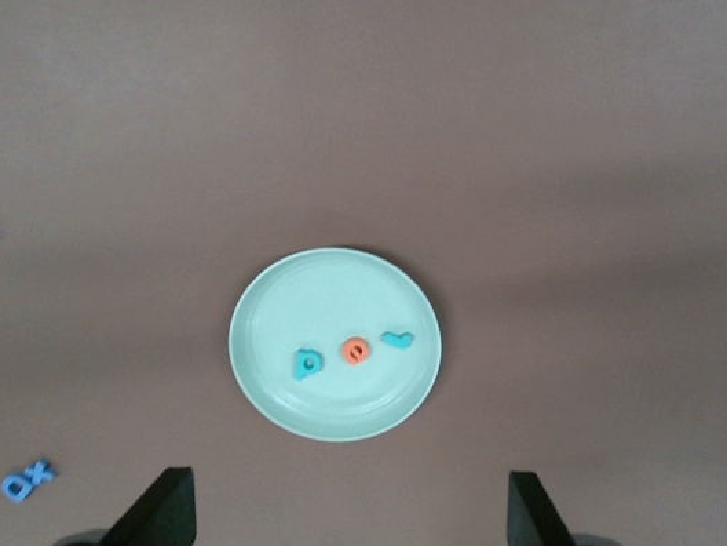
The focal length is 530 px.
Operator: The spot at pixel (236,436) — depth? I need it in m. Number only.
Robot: 0.564
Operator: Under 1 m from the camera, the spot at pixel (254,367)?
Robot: yes
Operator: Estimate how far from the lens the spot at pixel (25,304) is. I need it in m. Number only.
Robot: 0.532
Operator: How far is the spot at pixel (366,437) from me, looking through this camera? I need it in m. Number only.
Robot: 0.522
